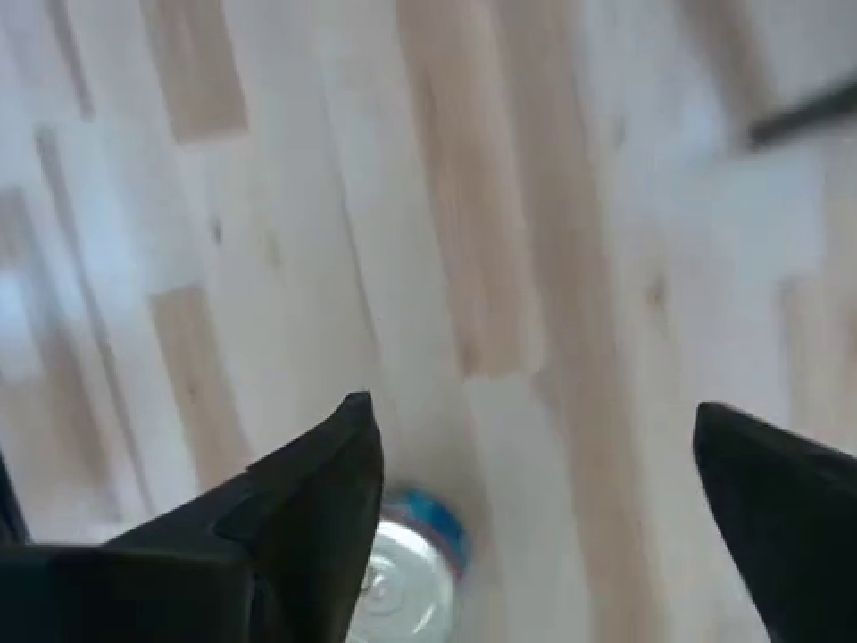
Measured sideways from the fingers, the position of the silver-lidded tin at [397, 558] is 6cm to the left.
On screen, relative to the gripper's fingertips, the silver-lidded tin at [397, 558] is lower.
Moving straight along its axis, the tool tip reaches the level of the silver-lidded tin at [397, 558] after 13cm.
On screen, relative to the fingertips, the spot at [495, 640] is lower.
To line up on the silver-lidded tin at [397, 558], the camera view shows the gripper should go down.
